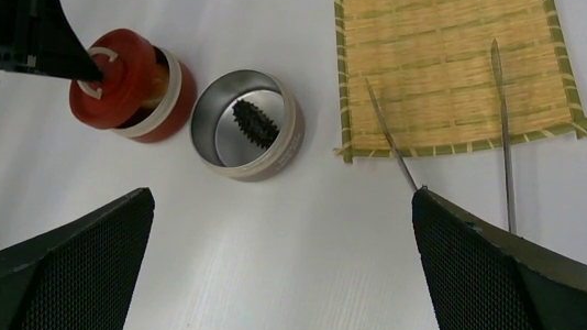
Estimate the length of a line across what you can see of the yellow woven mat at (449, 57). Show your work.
Real size ≈ 21.2 cm
Endpoints: (340, 86), (560, 28)
Size in the image = √((560 - 340)² + (86 - 28)²) = 228 px
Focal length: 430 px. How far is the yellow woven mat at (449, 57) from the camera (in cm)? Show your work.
Depth = focal length × real size / size in the image = 430 × 21.2 / 228 = 40.0 cm
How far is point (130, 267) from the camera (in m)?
0.13
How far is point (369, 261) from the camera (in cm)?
39.8
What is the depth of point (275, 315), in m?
0.41
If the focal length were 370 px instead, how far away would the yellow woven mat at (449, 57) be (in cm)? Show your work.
Depth = focal length × real size / size in the image = 370 × 21.2 / 228 = 34.4 cm
